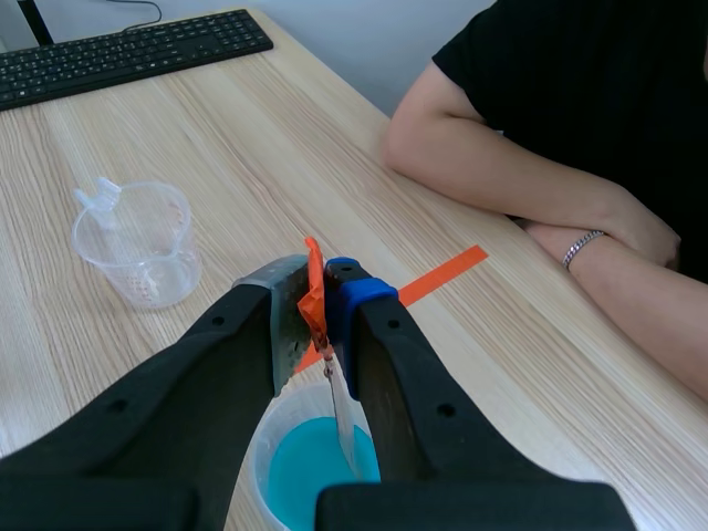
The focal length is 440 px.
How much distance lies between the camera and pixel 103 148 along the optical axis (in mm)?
532

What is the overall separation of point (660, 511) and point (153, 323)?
450 millimetres

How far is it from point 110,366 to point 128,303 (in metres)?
0.064

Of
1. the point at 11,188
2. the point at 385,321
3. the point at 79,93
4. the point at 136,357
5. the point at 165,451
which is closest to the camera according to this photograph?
the point at 165,451

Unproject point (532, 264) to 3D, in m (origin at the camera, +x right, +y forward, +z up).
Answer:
(0.187, 0.471, -0.002)

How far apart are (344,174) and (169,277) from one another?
255 millimetres

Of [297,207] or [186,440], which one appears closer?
[186,440]

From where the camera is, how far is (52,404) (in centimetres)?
34.6

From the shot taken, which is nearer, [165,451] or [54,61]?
[165,451]

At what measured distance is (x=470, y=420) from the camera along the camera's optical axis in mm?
64

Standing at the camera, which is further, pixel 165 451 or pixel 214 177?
pixel 214 177

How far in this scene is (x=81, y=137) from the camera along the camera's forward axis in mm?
541

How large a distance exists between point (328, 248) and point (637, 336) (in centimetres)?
31.7

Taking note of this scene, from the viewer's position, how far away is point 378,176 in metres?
0.540

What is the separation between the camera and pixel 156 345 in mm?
383

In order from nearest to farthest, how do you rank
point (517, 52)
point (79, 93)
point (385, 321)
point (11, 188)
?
1. point (385, 321)
2. point (517, 52)
3. point (11, 188)
4. point (79, 93)

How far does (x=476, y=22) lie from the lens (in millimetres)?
457

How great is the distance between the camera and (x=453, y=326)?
41.8 centimetres

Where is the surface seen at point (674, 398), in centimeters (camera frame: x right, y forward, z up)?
(28.4, 38.8, -12.3)

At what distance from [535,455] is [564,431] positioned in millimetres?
36

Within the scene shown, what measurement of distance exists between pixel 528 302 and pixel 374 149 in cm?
27.5

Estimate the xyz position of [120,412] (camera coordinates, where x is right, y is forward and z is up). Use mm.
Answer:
(-35, 63, -22)

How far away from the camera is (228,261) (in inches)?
17.52
